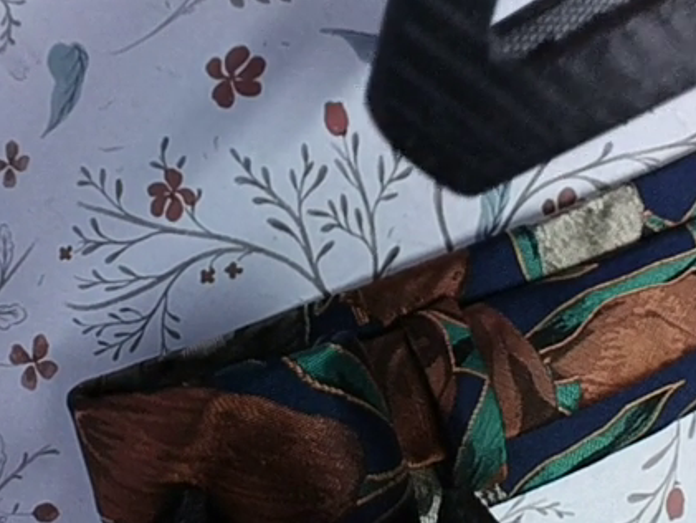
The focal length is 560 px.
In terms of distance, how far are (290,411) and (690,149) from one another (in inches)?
5.49

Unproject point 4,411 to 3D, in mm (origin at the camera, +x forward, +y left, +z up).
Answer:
(130, 92, -42)

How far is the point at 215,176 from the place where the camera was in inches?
5.45

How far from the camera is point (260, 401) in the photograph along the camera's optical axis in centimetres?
8.9

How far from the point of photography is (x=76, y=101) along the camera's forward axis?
138 mm

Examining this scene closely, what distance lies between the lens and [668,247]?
13.7 centimetres

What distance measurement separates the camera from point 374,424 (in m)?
0.094

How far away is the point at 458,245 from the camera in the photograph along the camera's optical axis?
14.0cm

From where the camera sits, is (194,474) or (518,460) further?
(518,460)

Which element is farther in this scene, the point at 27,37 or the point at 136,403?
the point at 27,37

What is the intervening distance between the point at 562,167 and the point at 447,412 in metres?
0.073

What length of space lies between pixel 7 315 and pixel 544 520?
154 millimetres

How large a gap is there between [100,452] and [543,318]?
4.02 inches

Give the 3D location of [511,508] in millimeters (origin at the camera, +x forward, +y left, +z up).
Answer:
(135, -43, -65)

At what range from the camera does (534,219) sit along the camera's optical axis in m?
0.142

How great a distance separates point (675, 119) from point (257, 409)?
0.144 metres

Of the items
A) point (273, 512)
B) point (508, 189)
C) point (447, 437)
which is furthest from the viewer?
point (508, 189)

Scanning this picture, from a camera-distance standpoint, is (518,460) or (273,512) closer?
(273,512)

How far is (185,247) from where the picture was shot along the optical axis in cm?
13.6

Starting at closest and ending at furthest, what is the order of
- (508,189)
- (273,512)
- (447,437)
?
(273,512), (447,437), (508,189)

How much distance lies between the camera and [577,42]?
0.046m

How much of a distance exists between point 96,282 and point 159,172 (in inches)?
1.28

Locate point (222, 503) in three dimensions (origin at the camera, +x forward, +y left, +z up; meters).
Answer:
(0.087, 0.021, -0.041)
